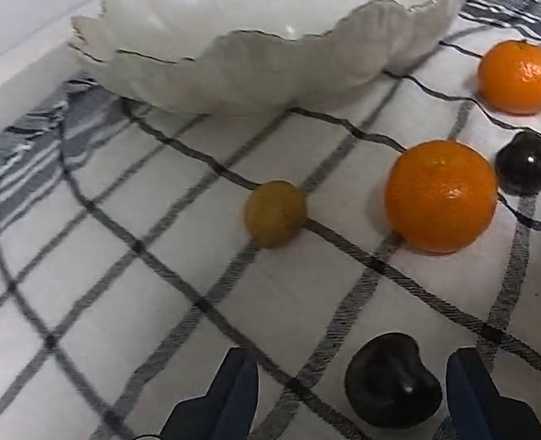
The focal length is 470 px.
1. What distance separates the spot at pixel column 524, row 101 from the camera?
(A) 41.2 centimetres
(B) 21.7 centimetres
(B) 21.7 centimetres
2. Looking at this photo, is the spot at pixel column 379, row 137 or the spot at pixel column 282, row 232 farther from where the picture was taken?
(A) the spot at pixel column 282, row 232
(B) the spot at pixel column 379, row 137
(B) the spot at pixel column 379, row 137
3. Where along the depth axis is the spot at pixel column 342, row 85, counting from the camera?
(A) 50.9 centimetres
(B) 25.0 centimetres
(B) 25.0 centimetres
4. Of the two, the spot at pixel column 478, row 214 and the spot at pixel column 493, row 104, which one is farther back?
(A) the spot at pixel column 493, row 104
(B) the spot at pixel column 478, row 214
(A) the spot at pixel column 493, row 104
